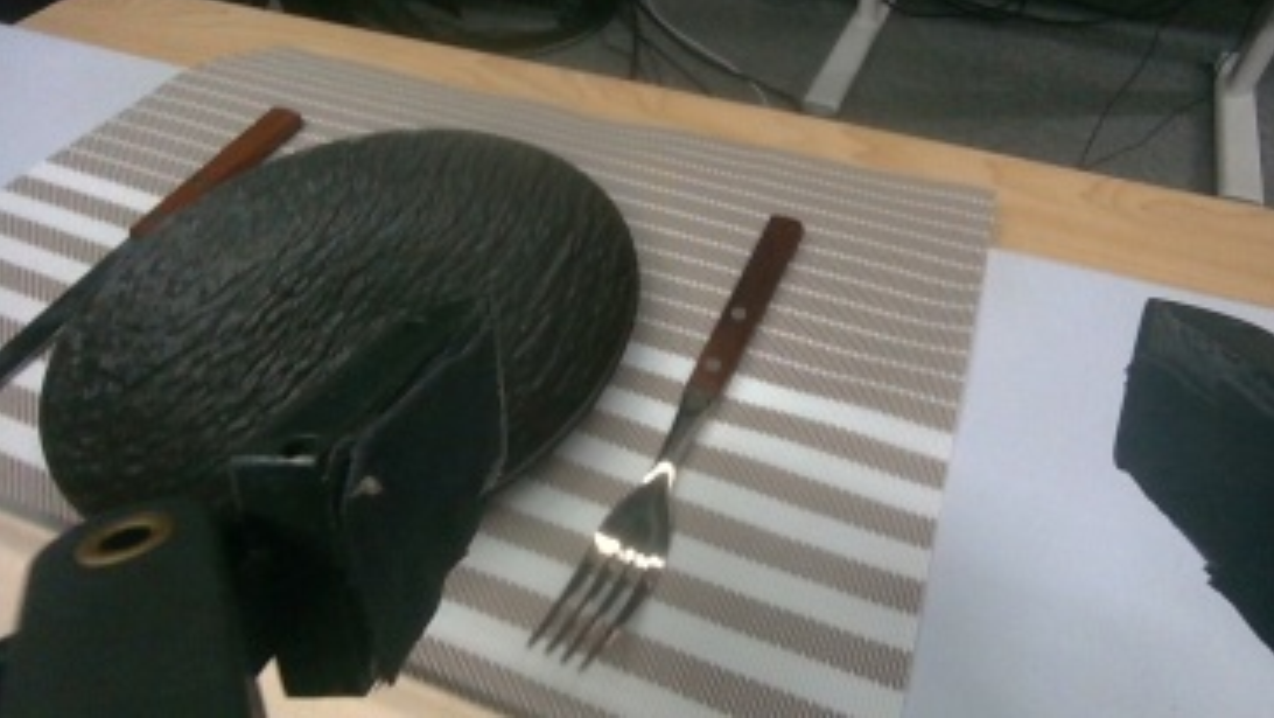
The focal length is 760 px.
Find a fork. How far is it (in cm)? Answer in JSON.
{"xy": [624, 562], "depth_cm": 24.2}
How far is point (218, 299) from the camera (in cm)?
29.9
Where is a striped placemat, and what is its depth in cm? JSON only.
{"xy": [775, 632], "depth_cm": 22.9}
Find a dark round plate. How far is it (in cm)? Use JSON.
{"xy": [386, 225], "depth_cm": 32.8}
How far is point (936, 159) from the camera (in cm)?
41.1
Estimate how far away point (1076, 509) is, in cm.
25.6
